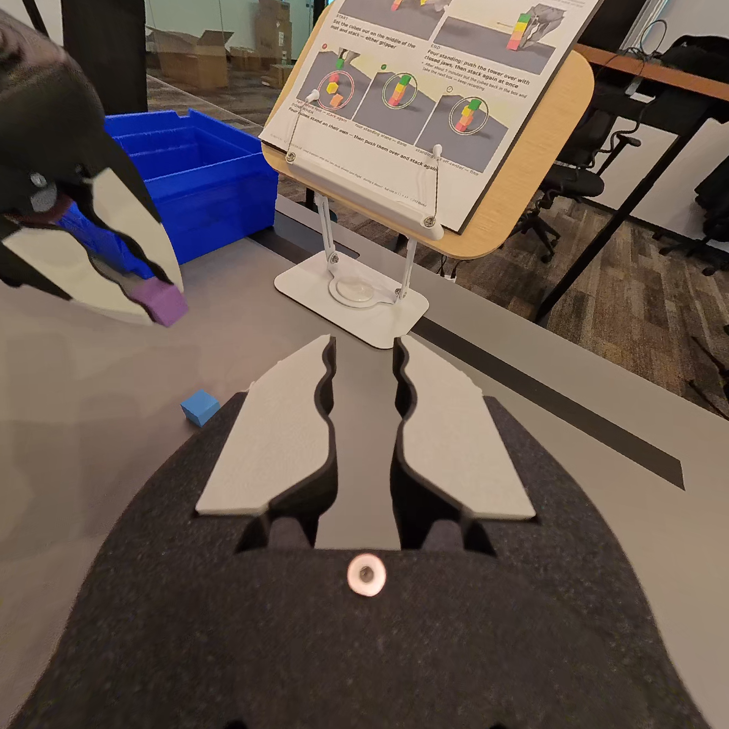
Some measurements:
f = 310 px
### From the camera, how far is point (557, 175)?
approx. 1994 millimetres

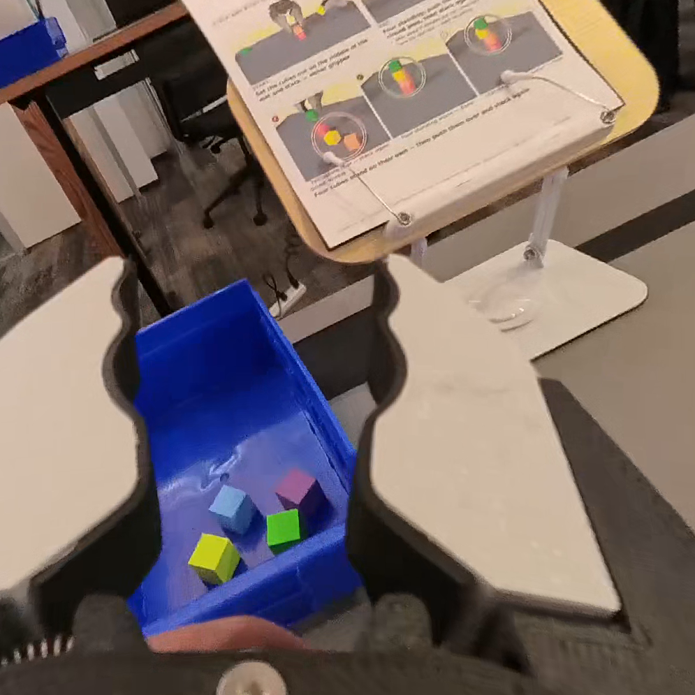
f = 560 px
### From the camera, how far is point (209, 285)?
approx. 2449 millimetres

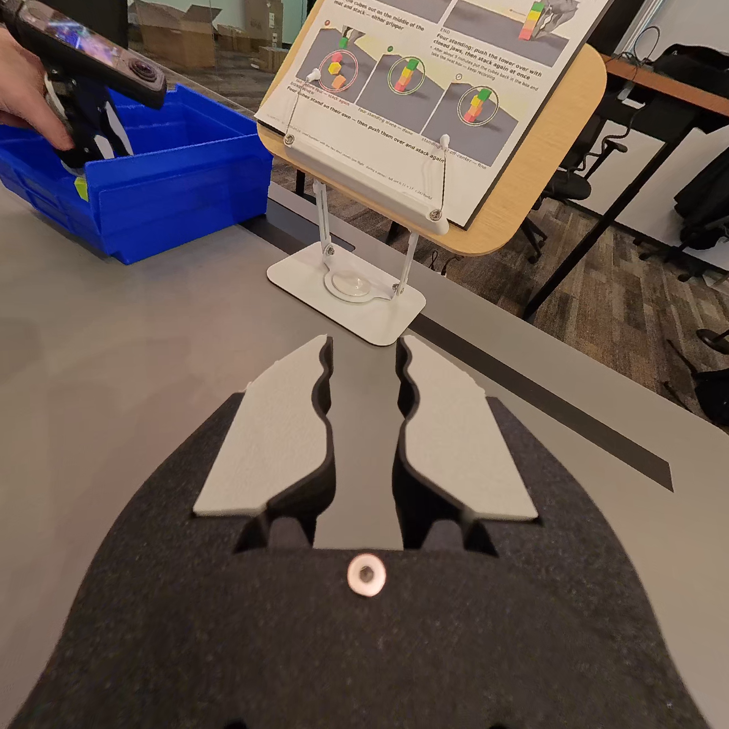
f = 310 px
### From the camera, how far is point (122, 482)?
approx. 257 millimetres

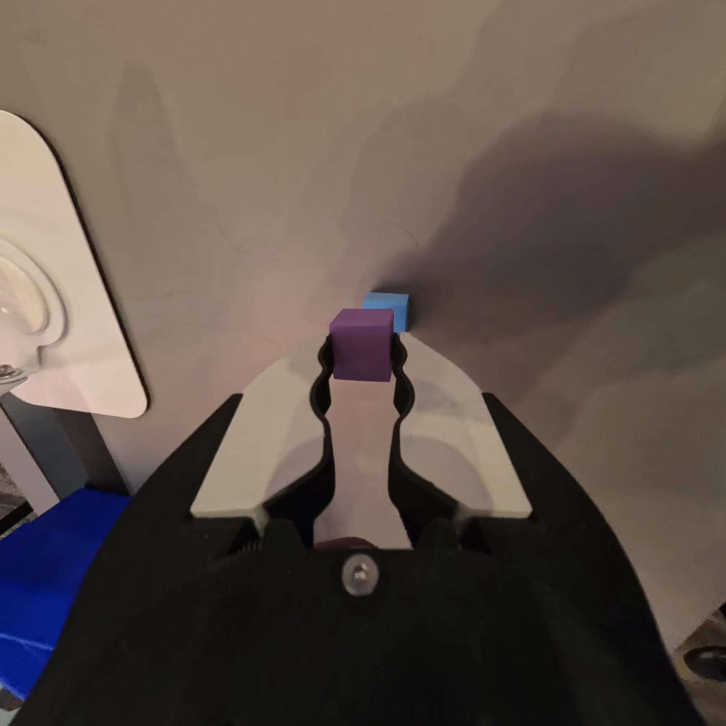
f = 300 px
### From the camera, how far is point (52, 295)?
approx. 233 millimetres

